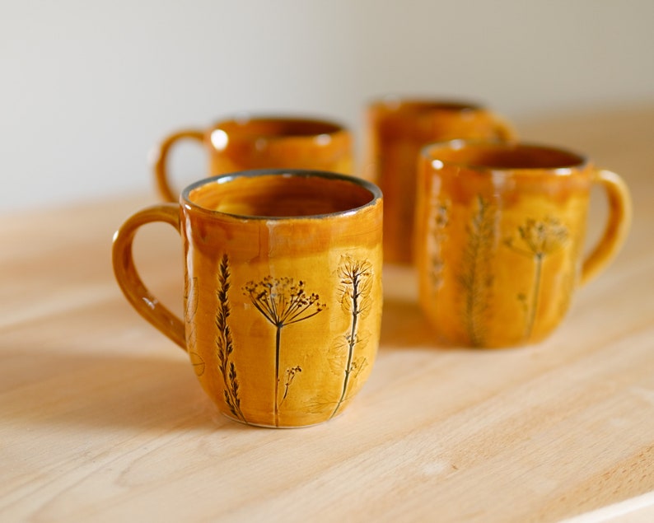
how long is the mug rim at column 283, row 174
[millimeters] A rough figure will do. Answer: 86
Would you mind estimating how wide the mug handle at column 133, row 276 is? [millimeters] A rough figure will do. Answer: 33
What does the orange glazed mug at column 271, row 291 measure across? [millimeters] A rough figure will do. Answer: 94
